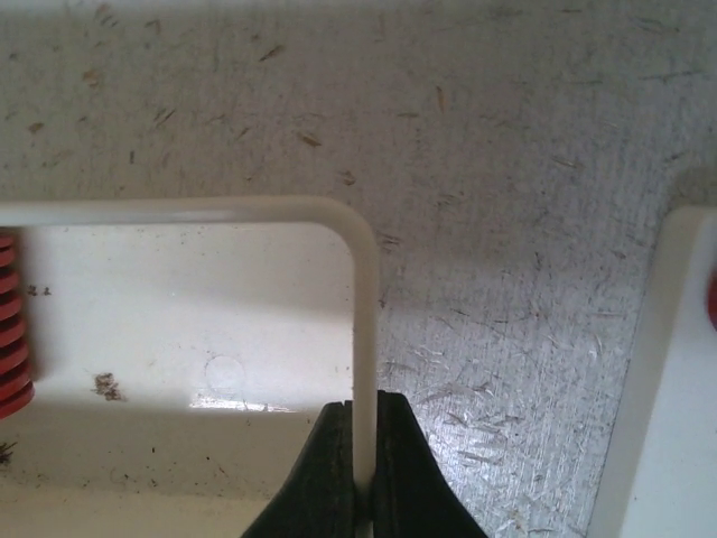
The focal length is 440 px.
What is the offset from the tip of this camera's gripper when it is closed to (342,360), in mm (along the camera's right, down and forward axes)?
(-5, -5, 35)

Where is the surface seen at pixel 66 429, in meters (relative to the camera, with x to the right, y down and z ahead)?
(-0.096, 0.054, 0.143)

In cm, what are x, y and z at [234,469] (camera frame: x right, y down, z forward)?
(-3.9, 6.5, 14.0)

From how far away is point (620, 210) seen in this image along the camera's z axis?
118mm

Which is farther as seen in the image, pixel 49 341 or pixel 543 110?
pixel 49 341

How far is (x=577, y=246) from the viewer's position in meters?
0.120

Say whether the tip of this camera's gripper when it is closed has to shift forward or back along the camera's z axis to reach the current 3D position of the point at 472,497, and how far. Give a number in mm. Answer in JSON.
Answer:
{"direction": "back", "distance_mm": 42}

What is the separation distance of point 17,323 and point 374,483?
13.0 cm

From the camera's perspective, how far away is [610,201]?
11.8 centimetres

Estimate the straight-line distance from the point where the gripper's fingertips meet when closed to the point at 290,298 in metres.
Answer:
0.046

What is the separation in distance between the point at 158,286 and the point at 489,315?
99 mm

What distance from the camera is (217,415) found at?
0.138 meters

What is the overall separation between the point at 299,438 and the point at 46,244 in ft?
0.366

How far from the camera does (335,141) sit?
0.394 ft

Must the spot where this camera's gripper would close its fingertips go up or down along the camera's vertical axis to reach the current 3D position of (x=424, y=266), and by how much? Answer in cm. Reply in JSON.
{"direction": "up", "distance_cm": 3.3}

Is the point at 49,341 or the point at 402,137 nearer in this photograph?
the point at 402,137

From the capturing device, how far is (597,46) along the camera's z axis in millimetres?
111

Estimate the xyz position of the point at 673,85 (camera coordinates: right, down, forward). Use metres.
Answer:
(0.082, -0.047, 0.111)

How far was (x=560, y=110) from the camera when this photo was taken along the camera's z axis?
0.375ft

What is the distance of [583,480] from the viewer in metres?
0.135

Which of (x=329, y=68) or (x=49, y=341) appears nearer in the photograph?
(x=329, y=68)

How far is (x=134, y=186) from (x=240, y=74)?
0.145 feet

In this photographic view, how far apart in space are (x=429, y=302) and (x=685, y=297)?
0.070 meters

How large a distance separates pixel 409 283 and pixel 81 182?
100mm

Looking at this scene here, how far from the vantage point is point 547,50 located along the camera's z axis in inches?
4.41
